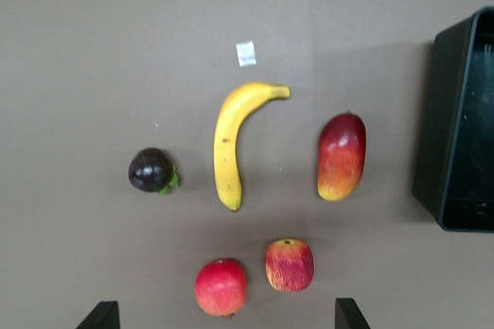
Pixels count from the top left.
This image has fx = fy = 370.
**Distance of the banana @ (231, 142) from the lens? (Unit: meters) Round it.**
0.50 meters.

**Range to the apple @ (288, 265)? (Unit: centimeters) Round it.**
The depth is 50 centimeters.

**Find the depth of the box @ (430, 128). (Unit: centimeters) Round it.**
Roughly 47 centimeters.

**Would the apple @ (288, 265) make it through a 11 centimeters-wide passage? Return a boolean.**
true

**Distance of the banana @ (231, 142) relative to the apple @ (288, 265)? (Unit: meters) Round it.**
I'd say 0.18 meters.

